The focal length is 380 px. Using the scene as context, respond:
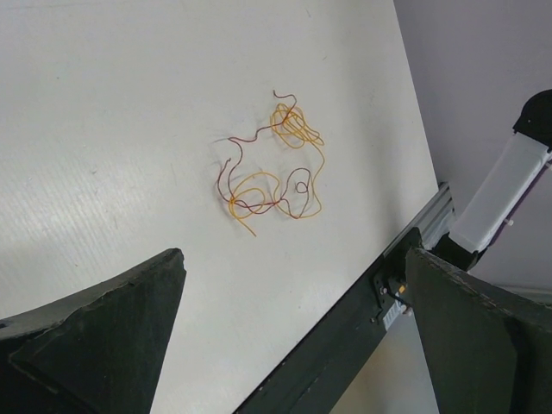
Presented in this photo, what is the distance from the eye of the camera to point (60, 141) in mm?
324

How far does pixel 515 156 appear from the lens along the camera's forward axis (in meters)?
0.510

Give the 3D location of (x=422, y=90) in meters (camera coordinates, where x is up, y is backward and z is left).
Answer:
(0.255, -0.801, -0.321)

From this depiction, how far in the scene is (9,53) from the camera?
30.3cm

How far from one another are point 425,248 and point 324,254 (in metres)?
0.335

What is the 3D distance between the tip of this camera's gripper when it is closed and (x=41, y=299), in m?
0.259

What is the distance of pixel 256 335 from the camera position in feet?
1.498

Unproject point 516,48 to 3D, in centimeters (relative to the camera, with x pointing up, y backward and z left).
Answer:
(29.4, -66.2, -44.6)

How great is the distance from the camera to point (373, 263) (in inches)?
25.17

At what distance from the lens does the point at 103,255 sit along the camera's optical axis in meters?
0.342

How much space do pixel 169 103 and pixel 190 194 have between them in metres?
0.096

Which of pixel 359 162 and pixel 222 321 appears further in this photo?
pixel 359 162

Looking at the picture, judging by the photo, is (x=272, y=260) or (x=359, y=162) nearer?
(x=272, y=260)

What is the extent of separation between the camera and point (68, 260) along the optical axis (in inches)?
12.74

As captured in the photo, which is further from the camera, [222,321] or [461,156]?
[461,156]

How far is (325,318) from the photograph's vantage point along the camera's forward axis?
0.545m

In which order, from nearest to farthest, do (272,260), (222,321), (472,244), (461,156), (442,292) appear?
(442,292) < (222,321) < (272,260) < (472,244) < (461,156)

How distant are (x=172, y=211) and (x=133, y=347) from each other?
294 millimetres

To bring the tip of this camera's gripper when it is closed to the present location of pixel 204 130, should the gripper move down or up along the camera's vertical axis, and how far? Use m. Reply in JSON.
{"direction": "up", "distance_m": 0.104}

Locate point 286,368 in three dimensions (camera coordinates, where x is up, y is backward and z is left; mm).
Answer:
(-212, -488, -15)

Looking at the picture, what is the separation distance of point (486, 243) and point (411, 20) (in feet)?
1.581

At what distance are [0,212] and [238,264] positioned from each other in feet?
0.757

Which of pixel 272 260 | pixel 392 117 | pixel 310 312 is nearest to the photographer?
pixel 272 260

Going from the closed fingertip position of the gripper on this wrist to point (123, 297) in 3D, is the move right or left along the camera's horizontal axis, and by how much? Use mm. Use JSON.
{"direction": "left", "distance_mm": 48}

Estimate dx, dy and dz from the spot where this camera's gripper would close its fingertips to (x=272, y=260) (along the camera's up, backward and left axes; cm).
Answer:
(-4.8, -33.0, 1.2)

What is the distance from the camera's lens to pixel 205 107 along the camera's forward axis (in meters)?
0.422

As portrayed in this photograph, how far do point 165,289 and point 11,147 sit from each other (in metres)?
0.250
